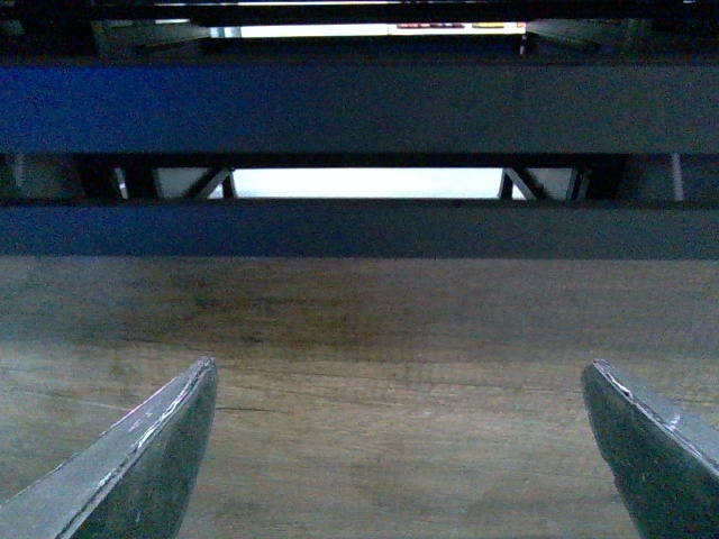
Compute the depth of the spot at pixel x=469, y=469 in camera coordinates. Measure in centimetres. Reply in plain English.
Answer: Around 33.5 cm.
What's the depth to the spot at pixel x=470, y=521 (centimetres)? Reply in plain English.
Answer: About 36.6 cm.
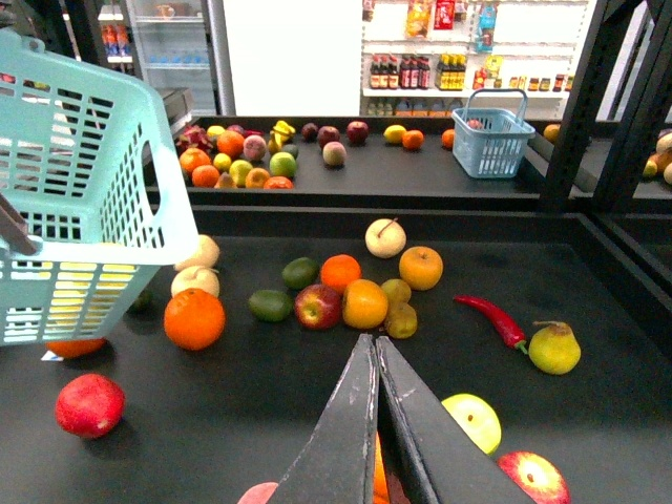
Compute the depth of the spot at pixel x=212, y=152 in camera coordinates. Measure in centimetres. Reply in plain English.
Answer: Around 152.3 cm.
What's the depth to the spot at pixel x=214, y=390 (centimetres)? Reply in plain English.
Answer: About 61.8 cm.
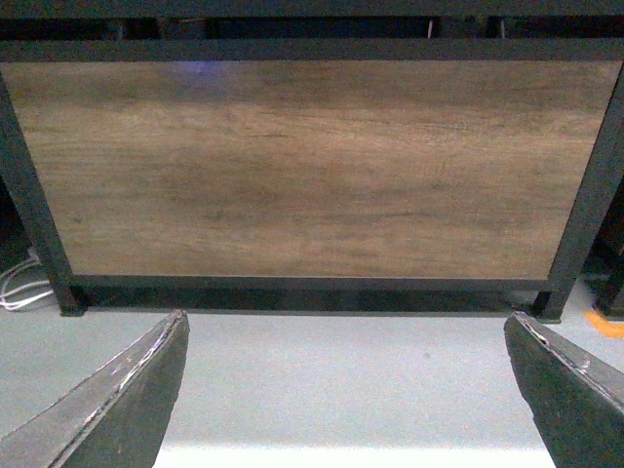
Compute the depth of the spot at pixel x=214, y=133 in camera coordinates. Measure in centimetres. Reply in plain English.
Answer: Around 62.0 cm.
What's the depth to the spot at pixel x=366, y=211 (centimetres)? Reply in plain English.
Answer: About 69.2 cm.
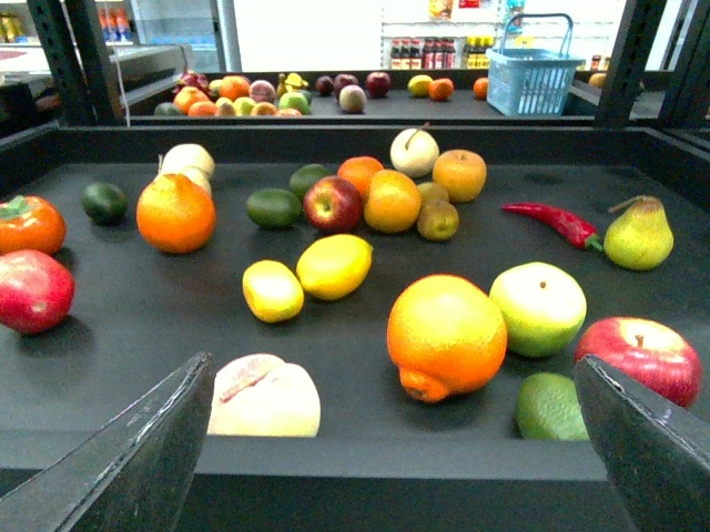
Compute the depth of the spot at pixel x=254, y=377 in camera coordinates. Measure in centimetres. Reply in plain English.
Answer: Around 30.8 cm.
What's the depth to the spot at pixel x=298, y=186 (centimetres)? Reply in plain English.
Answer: About 67.8 cm.
